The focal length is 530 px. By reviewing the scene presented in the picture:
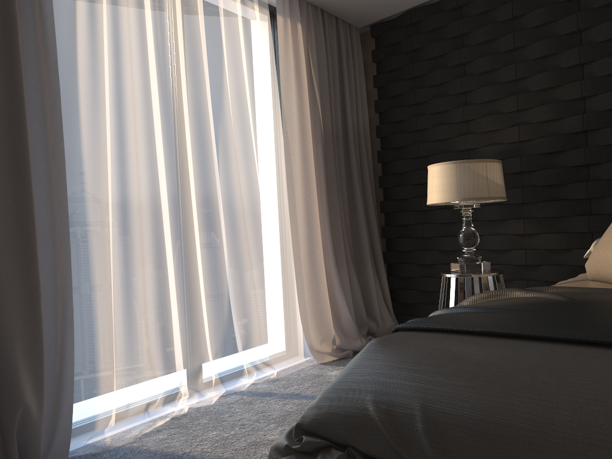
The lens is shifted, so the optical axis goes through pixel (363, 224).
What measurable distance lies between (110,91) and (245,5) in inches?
44.4

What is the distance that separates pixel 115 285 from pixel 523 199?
2.41m

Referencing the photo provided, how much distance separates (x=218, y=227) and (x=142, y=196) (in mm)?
463

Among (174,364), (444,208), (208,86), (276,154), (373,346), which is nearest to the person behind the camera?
(373,346)

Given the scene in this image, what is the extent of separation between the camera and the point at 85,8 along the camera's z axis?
2.39 meters

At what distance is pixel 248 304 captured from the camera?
311 cm

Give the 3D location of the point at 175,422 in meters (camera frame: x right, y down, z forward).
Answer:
(-0.92, 0.96, 2.56)

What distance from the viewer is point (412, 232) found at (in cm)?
399

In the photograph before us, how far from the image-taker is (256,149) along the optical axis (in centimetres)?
330

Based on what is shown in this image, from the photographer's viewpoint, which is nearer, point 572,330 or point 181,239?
point 572,330

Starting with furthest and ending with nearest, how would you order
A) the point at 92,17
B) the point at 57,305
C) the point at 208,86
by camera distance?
the point at 208,86 → the point at 92,17 → the point at 57,305

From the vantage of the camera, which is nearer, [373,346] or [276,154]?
[373,346]

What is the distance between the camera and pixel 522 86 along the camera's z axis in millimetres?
3383

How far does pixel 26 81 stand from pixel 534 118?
2710 millimetres

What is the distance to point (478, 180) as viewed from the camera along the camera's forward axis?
9.45 feet

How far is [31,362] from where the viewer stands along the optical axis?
6.31 ft

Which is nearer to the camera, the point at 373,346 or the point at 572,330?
the point at 572,330

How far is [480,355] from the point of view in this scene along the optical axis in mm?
1310

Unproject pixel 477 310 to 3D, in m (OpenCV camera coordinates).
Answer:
(0.36, 0.27, 1.66)

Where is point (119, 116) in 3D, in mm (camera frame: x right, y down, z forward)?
(-1160, -510, 2496)

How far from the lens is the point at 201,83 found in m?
2.87

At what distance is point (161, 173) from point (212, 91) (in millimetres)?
668

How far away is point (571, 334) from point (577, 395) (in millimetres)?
231
